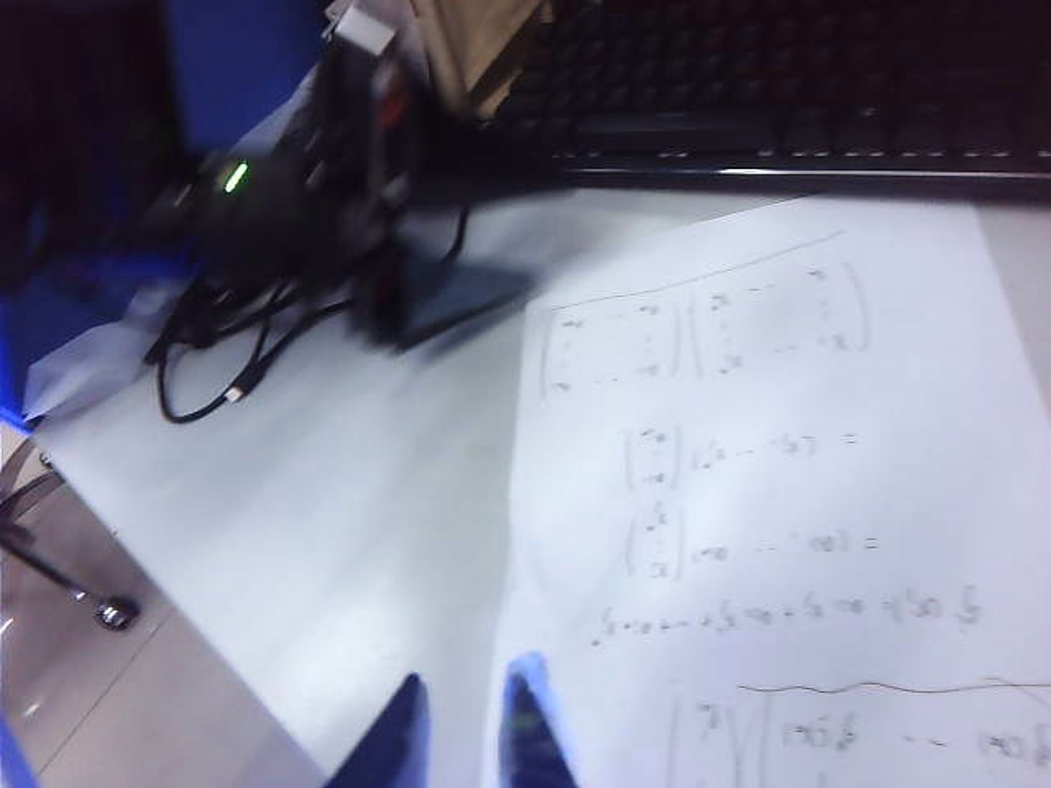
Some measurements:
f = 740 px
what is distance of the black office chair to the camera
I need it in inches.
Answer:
61
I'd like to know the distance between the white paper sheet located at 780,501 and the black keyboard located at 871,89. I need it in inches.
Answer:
7
